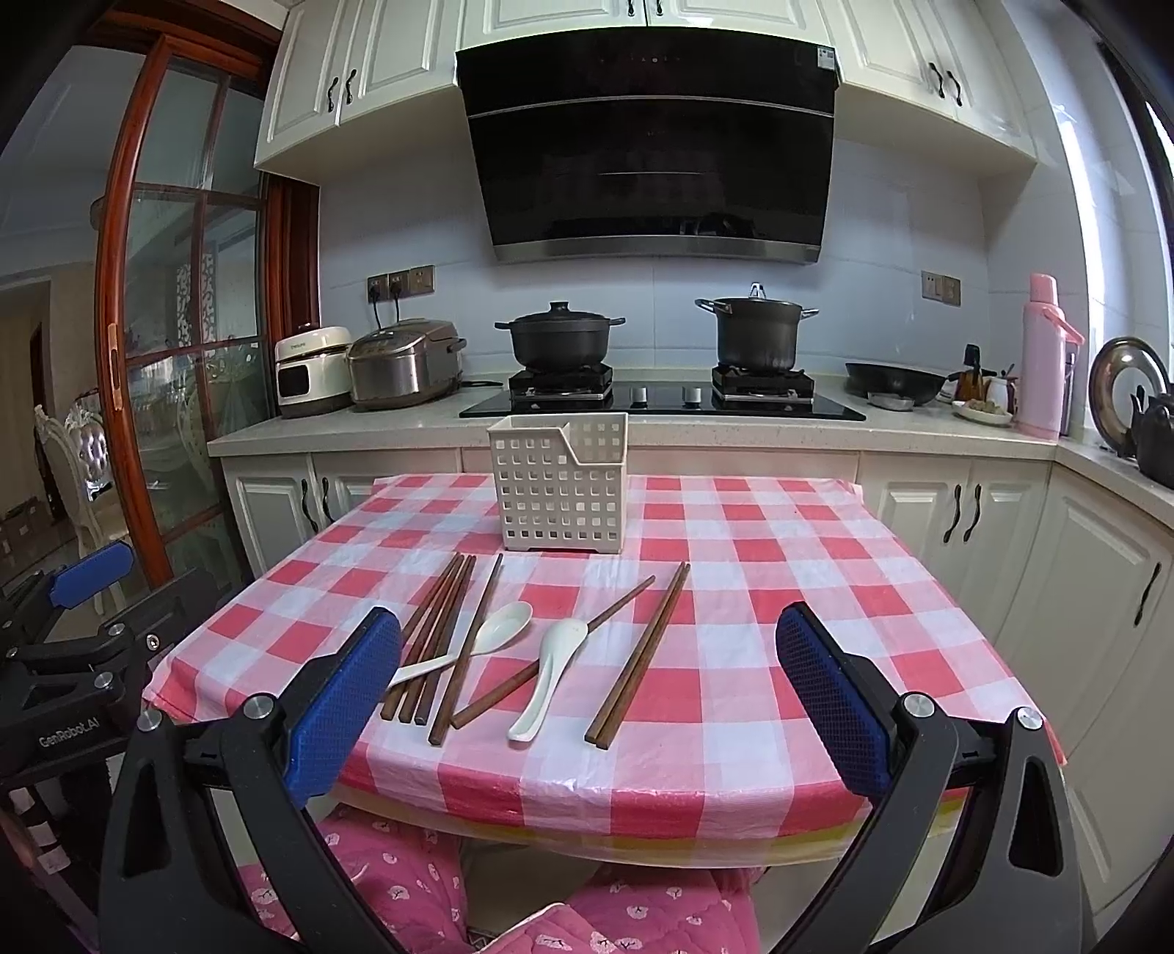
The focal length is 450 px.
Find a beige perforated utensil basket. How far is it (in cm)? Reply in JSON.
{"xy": [560, 468], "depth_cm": 48.8}
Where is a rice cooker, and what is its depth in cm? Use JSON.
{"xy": [312, 359], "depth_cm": 103.4}
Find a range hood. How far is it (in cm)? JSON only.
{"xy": [633, 140], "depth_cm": 86.1}
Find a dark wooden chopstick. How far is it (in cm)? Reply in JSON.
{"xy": [605, 723], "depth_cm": 27.9}
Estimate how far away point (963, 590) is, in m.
0.782
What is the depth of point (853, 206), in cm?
102.5
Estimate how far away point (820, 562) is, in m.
0.464
